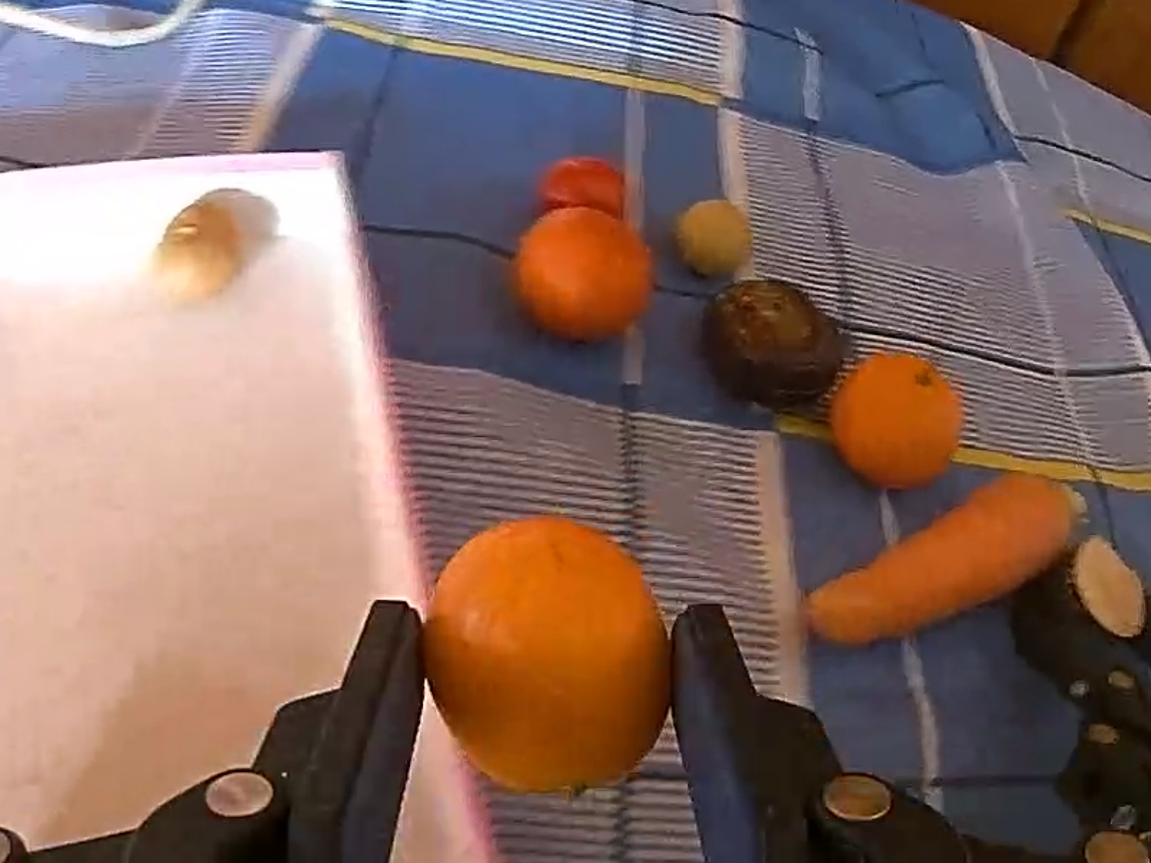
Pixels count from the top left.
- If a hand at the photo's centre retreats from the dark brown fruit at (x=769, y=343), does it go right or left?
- left
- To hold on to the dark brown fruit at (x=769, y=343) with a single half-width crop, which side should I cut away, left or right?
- left
